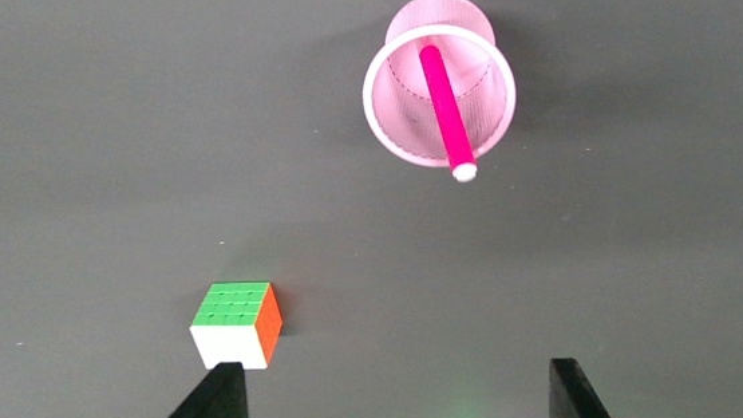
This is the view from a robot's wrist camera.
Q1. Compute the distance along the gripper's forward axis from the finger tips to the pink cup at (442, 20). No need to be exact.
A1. approx. 16 cm

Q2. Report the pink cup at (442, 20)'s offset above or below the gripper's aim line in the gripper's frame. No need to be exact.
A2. up: 15 cm

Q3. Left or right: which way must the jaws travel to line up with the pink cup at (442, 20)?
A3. right

